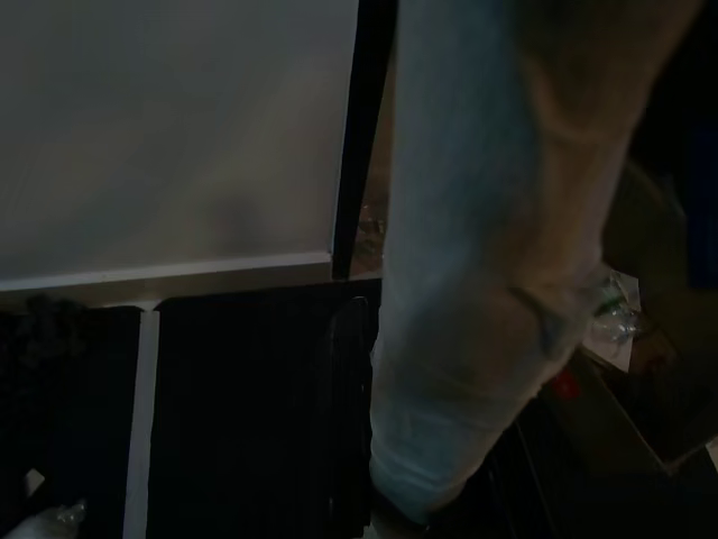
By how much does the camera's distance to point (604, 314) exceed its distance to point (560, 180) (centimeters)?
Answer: 71.9 centimeters.
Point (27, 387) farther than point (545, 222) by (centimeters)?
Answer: It's 57.8 centimeters deeper.
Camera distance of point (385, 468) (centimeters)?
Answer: Its depth is about 6.5 centimeters.
